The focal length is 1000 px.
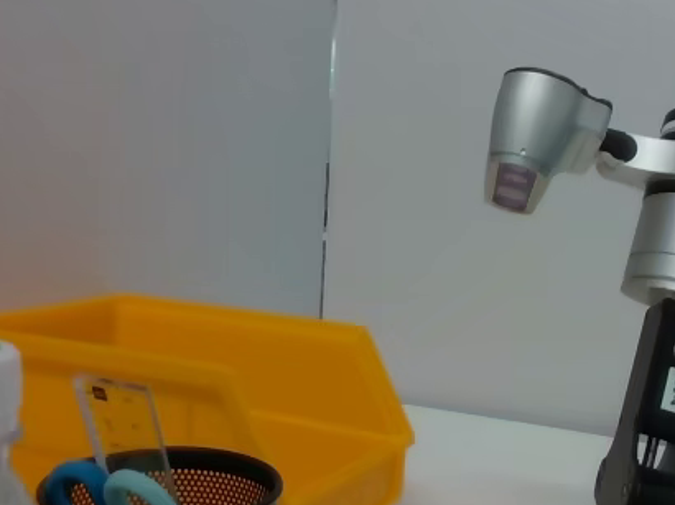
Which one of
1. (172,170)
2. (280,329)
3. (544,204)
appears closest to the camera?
(280,329)

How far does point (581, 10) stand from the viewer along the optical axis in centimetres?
81.6

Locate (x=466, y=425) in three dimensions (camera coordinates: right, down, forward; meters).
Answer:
(0.107, 0.144, 0.829)

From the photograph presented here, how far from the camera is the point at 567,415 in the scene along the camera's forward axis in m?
0.844

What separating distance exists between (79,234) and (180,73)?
147 mm

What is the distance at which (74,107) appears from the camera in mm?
622

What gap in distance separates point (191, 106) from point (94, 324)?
0.181 meters

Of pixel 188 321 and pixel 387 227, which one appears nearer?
pixel 188 321

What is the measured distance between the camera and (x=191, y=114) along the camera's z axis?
2.388 ft

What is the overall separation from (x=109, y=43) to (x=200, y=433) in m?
0.284

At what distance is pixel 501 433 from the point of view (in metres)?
0.810

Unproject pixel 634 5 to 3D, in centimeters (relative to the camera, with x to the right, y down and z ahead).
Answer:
(24.0, -20.0, 80.0)

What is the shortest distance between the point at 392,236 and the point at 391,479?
37.4 cm

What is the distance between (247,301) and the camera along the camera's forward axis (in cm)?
81.8

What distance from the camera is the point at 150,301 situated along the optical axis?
0.647 meters

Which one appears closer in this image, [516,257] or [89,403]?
[89,403]

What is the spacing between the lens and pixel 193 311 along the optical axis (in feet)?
2.064

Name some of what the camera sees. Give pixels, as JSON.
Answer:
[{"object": "clear ruler", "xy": [109, 420]}]
